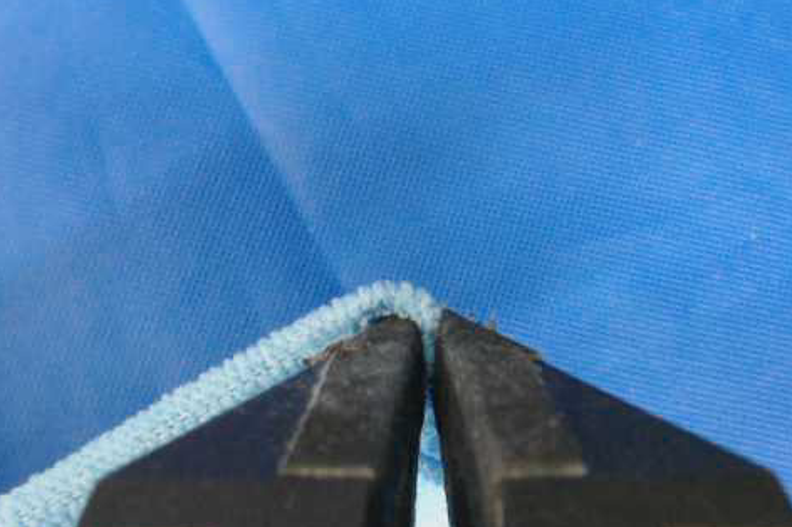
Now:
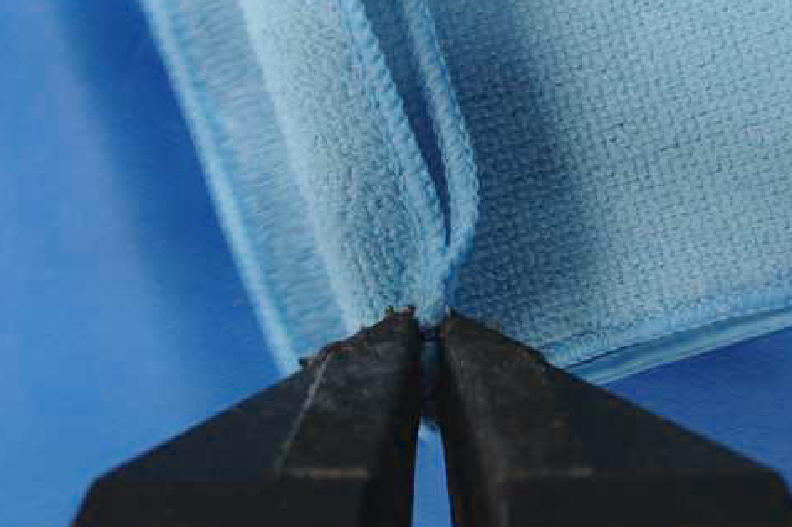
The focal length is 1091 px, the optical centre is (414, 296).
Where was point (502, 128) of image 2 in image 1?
out of view
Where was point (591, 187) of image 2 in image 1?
out of view
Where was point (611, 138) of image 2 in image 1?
out of view
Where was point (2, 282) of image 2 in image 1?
out of view
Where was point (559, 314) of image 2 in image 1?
out of view
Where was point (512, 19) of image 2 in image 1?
out of view
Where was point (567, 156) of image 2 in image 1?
out of view
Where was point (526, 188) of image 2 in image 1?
out of view
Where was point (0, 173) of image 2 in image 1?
out of view
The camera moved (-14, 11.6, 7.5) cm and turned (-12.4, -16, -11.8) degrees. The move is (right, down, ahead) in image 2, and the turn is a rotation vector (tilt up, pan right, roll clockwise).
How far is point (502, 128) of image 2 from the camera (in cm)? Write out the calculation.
Same point in image 1: out of view, so can't triangulate
Estimated depth ~ 18.9 cm
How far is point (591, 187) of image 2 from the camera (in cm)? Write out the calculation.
Same point in image 1: out of view, so can't triangulate
Estimated depth ~ 18.8 cm
